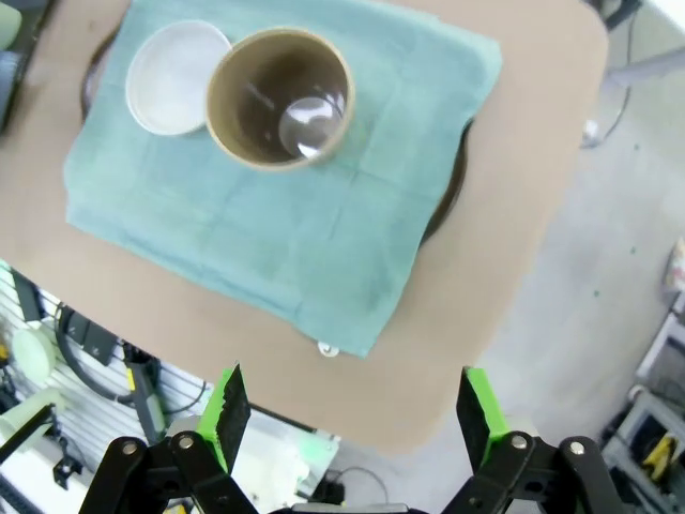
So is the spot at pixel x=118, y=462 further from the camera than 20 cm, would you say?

No

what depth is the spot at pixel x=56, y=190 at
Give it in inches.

~15.3 in

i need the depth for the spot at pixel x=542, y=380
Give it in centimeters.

~135.9 cm

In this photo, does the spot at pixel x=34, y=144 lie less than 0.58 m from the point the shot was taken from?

Yes

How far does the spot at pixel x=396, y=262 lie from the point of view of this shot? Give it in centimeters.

~36.8 cm

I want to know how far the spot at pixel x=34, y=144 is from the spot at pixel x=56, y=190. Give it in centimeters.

~7.9 cm

